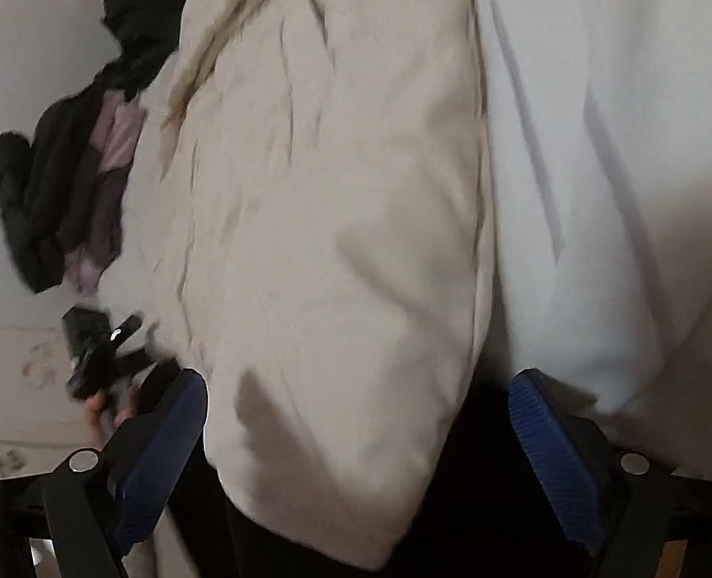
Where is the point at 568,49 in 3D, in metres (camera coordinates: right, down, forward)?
(0.060, -0.067, 0.095)

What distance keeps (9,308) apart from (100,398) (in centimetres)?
65.9

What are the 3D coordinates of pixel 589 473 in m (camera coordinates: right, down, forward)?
(0.045, 0.037, 0.068)

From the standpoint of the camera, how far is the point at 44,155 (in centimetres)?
58.2

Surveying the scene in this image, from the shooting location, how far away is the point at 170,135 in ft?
1.44

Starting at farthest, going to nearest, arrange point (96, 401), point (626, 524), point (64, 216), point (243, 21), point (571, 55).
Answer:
1. point (64, 216)
2. point (96, 401)
3. point (243, 21)
4. point (571, 55)
5. point (626, 524)

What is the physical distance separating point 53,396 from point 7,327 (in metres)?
0.21

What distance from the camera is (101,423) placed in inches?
18.26

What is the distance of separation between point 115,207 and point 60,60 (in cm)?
70.8

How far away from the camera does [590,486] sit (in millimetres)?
66

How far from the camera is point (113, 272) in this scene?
0.68m

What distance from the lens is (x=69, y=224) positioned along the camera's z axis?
2.009 feet

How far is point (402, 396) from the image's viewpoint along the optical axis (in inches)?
4.40

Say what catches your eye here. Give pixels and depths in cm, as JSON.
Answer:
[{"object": "dark clothes", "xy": [82, 157], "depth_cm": 62.4}]

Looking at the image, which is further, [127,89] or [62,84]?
[62,84]

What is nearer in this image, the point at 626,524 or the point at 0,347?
the point at 626,524

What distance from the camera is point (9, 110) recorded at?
2.645 feet

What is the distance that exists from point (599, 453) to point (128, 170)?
80.9cm
